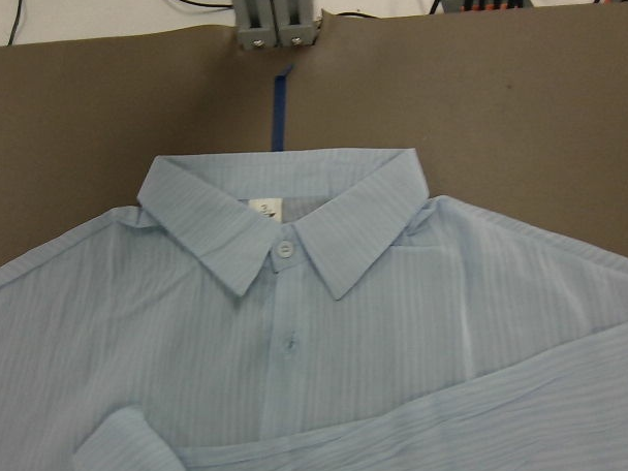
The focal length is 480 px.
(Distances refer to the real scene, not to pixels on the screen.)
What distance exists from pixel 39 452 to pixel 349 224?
0.258 metres

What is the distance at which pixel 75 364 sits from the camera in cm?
32.9

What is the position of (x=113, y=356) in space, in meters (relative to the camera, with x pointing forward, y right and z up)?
(0.330, -0.139, -0.084)

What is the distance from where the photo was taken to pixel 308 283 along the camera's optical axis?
339mm

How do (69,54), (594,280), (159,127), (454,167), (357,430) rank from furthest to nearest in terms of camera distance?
(69,54) → (159,127) → (454,167) → (594,280) → (357,430)

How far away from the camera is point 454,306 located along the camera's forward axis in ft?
1.071

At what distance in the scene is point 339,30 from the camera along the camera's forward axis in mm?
412

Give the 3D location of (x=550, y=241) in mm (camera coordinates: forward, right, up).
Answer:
(338, 166, -4)

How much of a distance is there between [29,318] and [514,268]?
34.8cm

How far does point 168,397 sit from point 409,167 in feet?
0.779

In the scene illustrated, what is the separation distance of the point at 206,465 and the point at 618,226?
322mm

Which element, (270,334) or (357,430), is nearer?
(357,430)

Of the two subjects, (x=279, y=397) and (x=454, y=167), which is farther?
(x=454, y=167)

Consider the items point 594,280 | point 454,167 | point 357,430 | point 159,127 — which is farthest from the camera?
point 159,127

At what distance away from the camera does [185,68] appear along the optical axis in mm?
413

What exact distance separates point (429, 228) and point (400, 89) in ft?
0.403

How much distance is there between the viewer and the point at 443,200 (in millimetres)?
354

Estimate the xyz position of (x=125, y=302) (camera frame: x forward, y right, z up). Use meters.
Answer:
(0.343, -0.136, -0.048)

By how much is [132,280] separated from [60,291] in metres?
0.054

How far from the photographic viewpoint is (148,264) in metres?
0.353

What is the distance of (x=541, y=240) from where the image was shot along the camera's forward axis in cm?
33.9

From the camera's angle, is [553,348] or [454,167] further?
[454,167]

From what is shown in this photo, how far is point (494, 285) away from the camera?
1.083 ft
